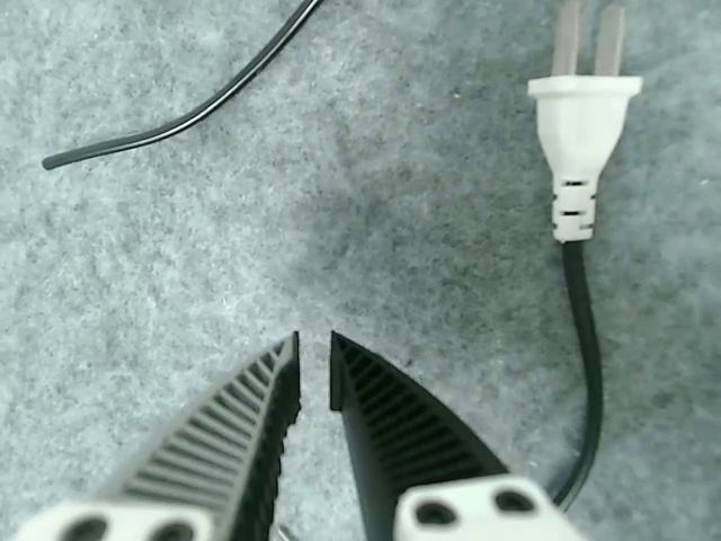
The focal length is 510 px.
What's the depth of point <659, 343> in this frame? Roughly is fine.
13 centimetres.
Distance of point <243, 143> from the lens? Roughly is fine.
16 centimetres.
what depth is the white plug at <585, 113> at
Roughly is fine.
12 centimetres.
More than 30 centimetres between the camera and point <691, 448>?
No.
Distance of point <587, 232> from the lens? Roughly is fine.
13 centimetres.
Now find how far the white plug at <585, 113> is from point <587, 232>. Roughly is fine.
3 centimetres.
